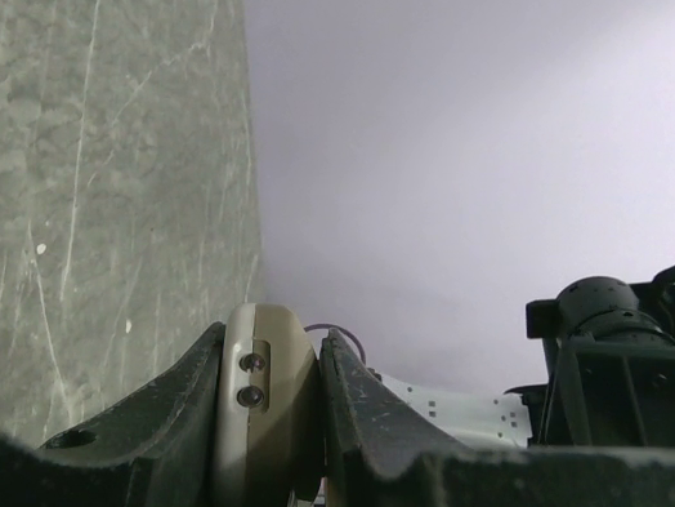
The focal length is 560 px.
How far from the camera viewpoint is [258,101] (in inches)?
31.93

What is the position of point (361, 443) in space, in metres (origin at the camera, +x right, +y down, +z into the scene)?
(0.003, 0.025, 0.074)

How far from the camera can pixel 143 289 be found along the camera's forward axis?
40.7cm

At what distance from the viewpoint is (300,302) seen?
2.732 ft

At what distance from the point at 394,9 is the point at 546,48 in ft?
0.701

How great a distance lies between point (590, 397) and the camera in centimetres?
24.4

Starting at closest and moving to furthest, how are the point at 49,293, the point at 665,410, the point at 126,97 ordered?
the point at 665,410 < the point at 49,293 < the point at 126,97

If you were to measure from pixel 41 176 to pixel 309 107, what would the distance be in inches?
21.85

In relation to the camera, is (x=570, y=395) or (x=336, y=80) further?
(x=336, y=80)

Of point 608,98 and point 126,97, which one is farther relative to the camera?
point 608,98

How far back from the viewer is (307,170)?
815 millimetres

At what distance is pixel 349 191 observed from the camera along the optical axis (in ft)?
2.668

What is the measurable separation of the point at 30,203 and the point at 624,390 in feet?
0.979

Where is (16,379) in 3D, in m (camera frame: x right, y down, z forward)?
(-0.158, 0.062, 0.261)

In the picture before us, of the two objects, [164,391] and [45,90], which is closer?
[164,391]

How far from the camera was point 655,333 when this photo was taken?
303mm

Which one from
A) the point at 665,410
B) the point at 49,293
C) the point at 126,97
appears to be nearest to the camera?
the point at 665,410

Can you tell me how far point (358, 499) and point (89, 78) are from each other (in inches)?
14.18

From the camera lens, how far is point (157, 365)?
1.387 ft

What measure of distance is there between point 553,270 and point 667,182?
0.189 metres

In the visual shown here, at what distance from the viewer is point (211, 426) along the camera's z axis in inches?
3.91

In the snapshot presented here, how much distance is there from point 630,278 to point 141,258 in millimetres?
679

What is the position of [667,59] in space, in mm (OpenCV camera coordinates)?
(438, -257, 769)
